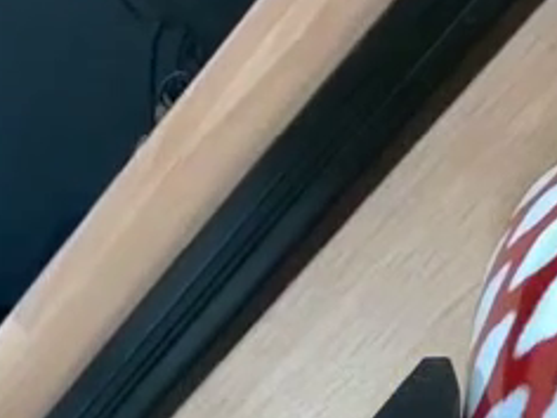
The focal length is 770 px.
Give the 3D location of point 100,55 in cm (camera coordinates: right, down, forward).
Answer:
(-22.3, -19.6, 105.9)

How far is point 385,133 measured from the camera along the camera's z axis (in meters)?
0.155

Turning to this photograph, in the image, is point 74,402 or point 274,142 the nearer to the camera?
point 274,142

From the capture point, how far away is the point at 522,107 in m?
0.137

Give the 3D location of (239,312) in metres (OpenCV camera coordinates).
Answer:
(-0.008, 0.023, 0.171)

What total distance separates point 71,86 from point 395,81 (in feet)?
3.203

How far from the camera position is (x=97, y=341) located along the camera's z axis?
0.673 feet

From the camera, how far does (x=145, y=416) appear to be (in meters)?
0.183

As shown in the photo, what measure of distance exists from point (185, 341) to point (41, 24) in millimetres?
972

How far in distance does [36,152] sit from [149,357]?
97.6cm

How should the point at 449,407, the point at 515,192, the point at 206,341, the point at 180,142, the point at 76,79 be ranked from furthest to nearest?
the point at 76,79 → the point at 180,142 → the point at 206,341 → the point at 515,192 → the point at 449,407

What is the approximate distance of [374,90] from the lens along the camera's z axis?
0.160 m

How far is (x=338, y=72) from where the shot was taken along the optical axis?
17.0cm

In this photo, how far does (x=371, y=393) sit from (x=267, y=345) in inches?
0.94

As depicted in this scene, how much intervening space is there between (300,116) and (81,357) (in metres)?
0.088

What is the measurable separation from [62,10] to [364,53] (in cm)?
96.7

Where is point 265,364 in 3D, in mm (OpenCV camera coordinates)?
(-2, 33, 161)

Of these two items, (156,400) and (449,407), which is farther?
(156,400)

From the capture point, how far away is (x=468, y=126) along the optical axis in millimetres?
141

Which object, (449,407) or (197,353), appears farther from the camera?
(197,353)

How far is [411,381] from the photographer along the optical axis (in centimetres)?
9.4

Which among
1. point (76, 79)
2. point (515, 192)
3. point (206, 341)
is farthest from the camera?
point (76, 79)

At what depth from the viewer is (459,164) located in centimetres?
14.3
